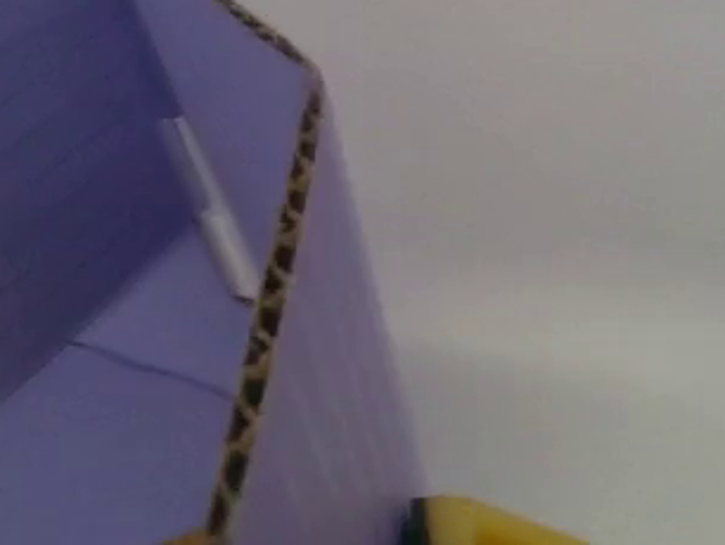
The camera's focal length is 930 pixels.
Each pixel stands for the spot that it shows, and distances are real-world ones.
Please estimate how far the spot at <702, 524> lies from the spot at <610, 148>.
10.3cm
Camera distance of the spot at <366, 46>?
27.9cm
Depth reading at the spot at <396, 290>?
26.0cm
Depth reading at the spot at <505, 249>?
25.9cm
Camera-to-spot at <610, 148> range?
26.2cm
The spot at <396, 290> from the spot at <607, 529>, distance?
8.3cm
